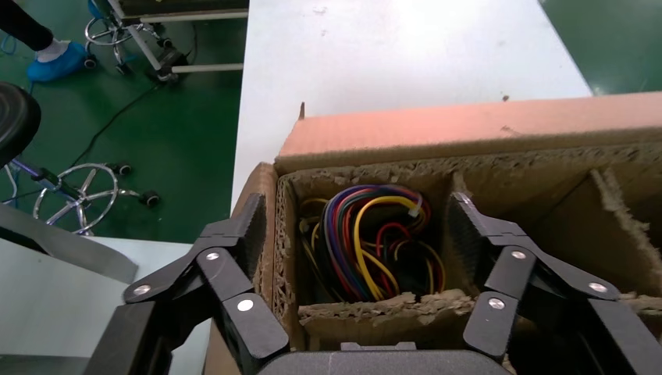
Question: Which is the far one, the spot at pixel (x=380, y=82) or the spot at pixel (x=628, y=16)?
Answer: the spot at pixel (x=628, y=16)

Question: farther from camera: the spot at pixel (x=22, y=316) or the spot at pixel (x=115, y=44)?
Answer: the spot at pixel (x=115, y=44)

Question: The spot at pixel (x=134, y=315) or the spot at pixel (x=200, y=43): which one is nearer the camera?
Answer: the spot at pixel (x=134, y=315)

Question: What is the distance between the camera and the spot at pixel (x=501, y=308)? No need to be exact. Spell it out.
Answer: eight centimetres

